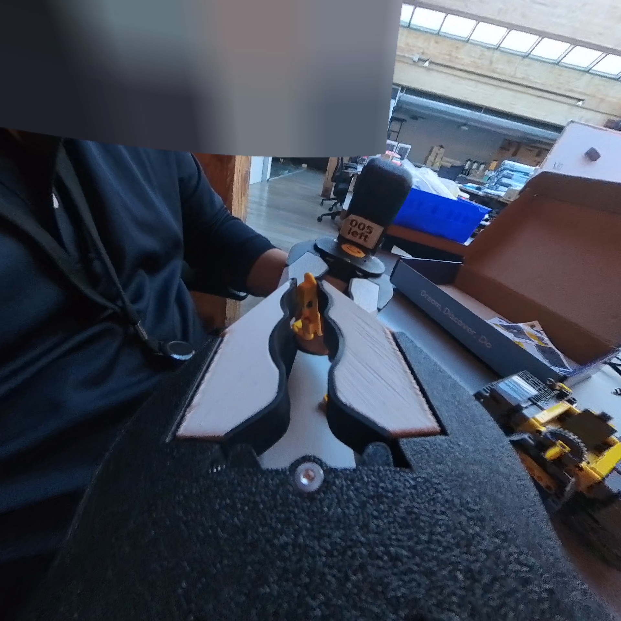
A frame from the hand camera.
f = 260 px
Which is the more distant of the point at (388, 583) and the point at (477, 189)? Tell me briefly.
It's the point at (477, 189).
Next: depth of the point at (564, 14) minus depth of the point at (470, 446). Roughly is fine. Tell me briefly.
It's 340 centimetres deeper.
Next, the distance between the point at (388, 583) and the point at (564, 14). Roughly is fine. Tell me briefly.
623 centimetres
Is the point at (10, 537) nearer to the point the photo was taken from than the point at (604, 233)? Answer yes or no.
Yes
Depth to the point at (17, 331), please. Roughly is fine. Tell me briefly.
Roughly 15 centimetres.
